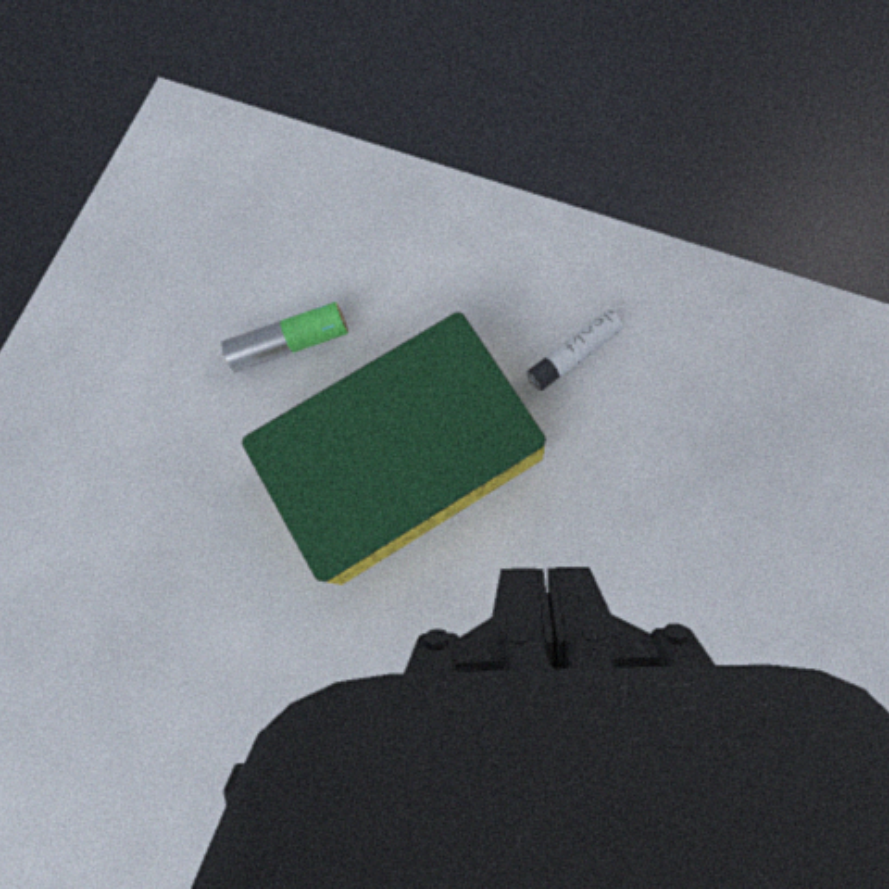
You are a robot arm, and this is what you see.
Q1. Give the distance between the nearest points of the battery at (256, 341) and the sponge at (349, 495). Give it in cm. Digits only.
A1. 2.6

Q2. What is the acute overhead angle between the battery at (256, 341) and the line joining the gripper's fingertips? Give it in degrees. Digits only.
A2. 19

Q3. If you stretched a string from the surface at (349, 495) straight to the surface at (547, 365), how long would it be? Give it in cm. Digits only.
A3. 9.4

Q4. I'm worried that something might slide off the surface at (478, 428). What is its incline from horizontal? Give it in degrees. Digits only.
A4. 0

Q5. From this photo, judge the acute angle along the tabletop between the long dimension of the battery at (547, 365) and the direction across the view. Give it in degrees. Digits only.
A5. 37

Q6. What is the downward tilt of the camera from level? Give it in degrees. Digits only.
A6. 75

